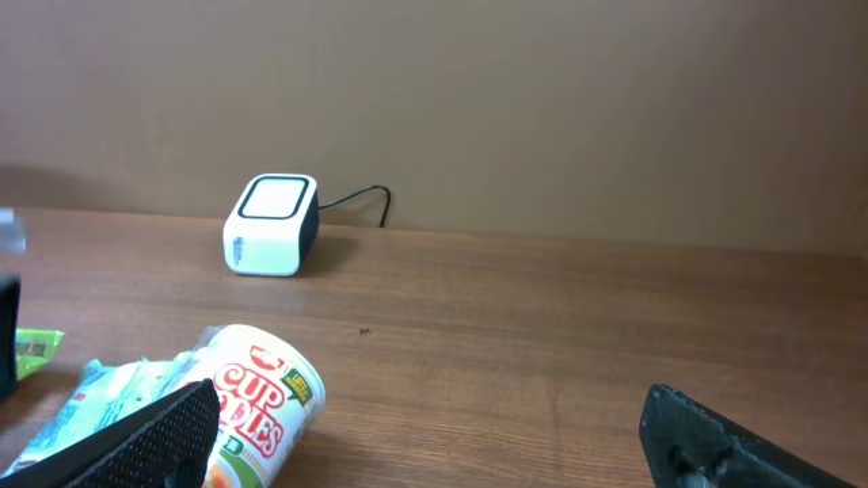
Suppose you drive the end effector forward by 0.097 m. Would you still come up short of the green packet?
A. Yes
B. No
Answer: A
Relative to the gripper, how far over to the left or right is the green packet?
A. left by 0.326 m
B. right by 0.326 m
Answer: A
